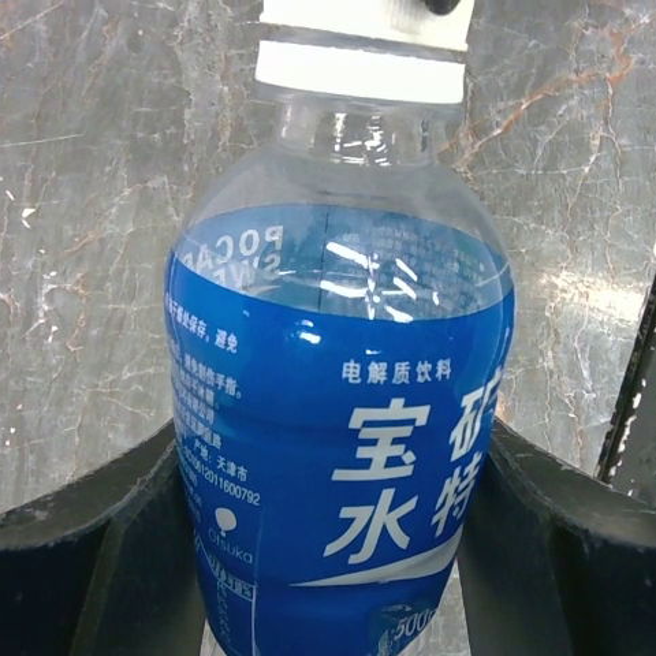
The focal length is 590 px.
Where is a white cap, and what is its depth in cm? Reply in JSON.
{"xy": [343, 71], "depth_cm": 7.8}
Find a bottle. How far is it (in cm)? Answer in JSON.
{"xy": [339, 297], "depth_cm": 7.6}
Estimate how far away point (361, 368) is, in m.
0.075
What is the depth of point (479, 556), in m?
0.112
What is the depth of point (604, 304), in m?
0.264
